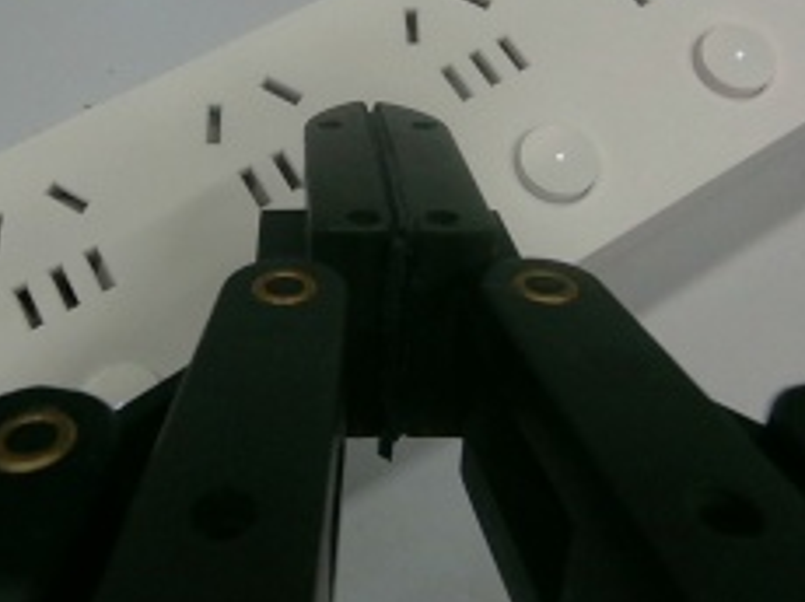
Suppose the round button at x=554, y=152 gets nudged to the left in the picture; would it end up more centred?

Yes

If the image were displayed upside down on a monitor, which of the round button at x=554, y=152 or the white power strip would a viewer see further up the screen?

The round button

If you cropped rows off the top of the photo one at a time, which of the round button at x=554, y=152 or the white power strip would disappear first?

The white power strip

